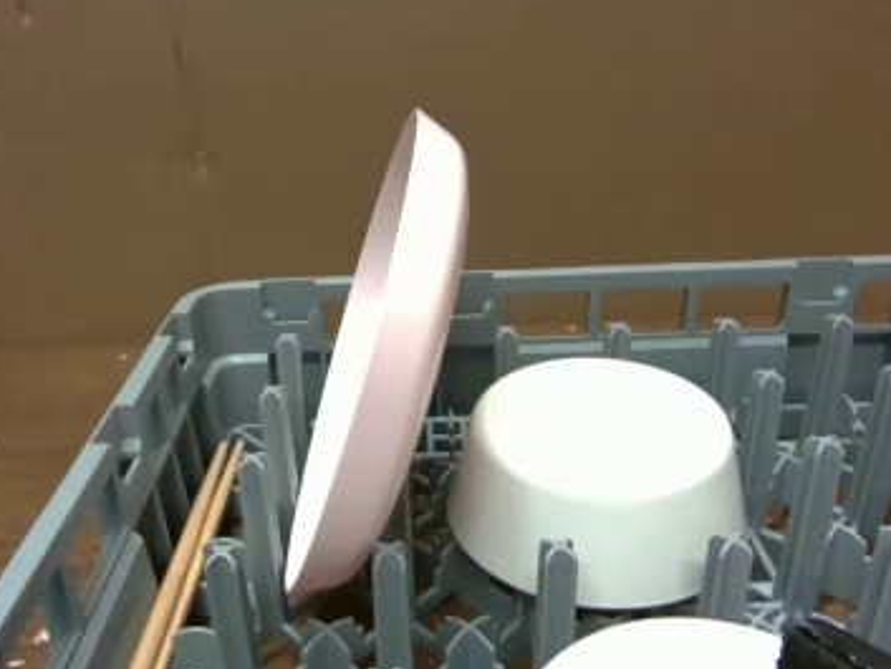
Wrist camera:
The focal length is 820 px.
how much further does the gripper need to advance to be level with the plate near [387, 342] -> about 13.6cm
